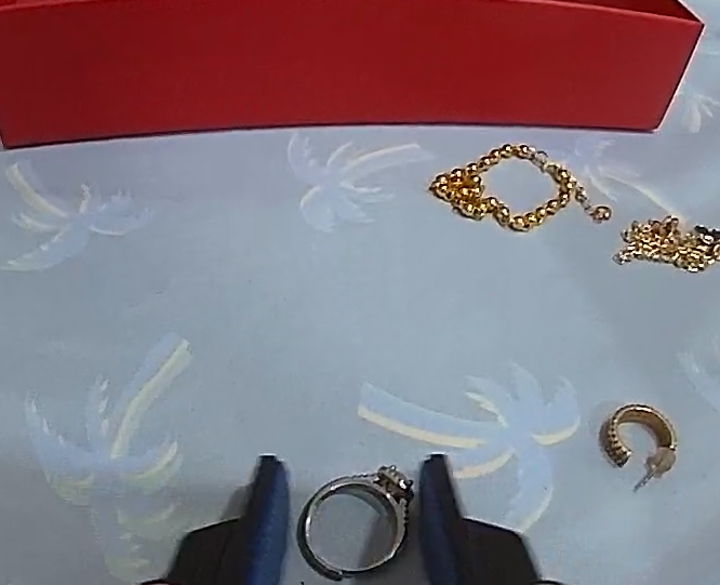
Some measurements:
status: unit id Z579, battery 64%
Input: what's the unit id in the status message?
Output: it's Z579
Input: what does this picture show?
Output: a gripper is reaching around a silver-coloured ring on a pale blue palm tree patterned surface, with some gold-coloured jewelry and a red box nearby.
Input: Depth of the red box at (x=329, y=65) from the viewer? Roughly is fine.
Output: About 0.19 m
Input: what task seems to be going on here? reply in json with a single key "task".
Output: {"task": "picking up a ring, maybe to put it in the red box"}
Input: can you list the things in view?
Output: there's a red box, a gold beaded chain, another bunched-up gold chain, a gold hoop earring, a silver-coloured ring and the two gripper fingers.
